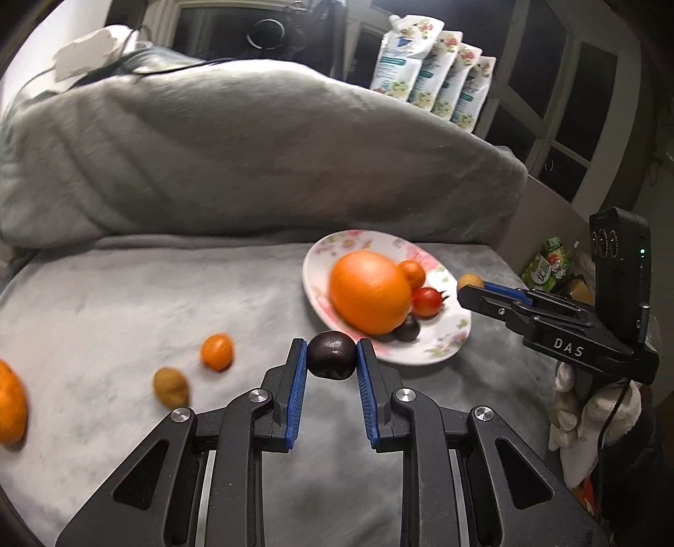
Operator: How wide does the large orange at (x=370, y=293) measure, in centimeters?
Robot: 7 centimeters
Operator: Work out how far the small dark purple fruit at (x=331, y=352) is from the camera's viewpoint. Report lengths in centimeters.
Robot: 11 centimeters
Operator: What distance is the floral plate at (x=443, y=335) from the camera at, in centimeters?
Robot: 23 centimeters
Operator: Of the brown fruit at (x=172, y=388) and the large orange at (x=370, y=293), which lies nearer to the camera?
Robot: the brown fruit
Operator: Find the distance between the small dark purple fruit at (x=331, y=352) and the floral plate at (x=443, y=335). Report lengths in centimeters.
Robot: 16 centimeters
